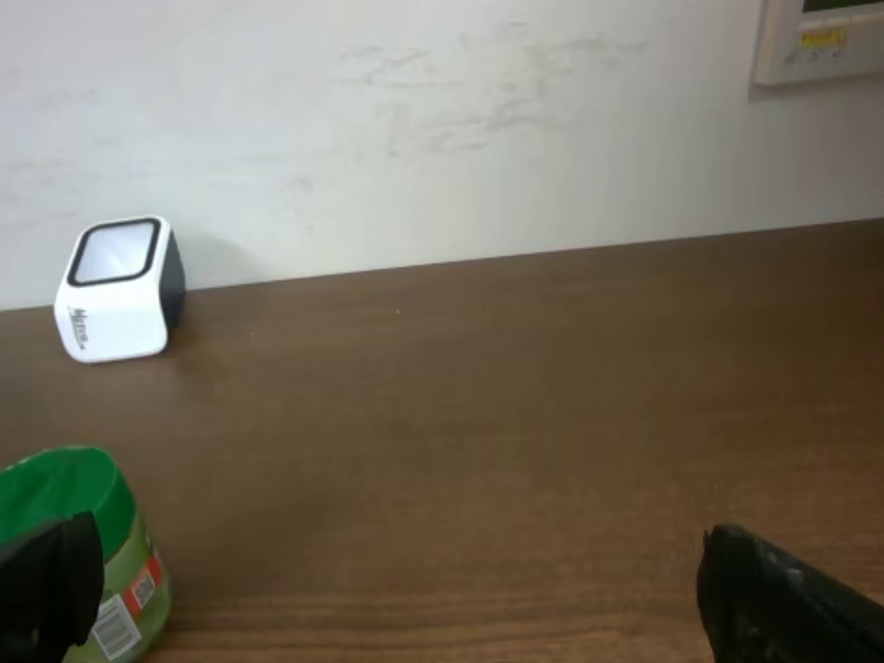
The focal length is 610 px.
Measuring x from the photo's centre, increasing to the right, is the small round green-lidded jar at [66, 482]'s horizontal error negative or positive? negative
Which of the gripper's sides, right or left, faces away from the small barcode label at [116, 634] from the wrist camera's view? right
